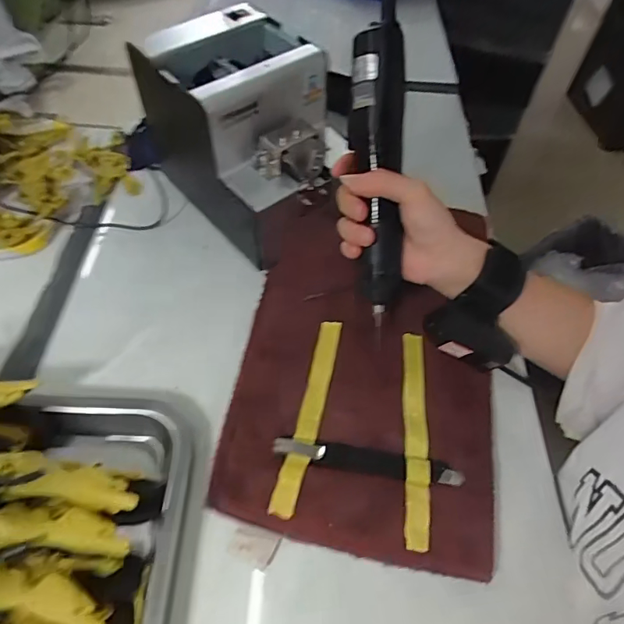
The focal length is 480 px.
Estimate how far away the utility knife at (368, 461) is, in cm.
34.7
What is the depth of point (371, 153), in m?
0.353
